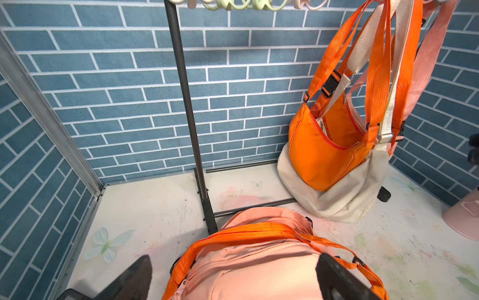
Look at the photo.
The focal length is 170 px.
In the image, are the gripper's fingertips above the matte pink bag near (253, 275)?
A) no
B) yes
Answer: B) yes
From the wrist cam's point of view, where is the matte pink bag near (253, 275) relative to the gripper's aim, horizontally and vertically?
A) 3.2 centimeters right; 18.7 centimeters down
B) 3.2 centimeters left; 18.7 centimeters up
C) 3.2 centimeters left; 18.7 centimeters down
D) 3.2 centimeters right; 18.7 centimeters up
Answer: A) 3.2 centimeters right; 18.7 centimeters down
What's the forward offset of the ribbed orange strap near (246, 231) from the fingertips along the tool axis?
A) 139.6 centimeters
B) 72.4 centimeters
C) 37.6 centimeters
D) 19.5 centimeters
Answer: D) 19.5 centimeters
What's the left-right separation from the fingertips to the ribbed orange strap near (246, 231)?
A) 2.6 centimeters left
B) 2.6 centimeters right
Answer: B) 2.6 centimeters right
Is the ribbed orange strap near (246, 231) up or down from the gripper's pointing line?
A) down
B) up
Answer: A) down
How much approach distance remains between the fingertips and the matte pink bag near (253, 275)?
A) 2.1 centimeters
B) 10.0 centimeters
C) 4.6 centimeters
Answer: B) 10.0 centimeters
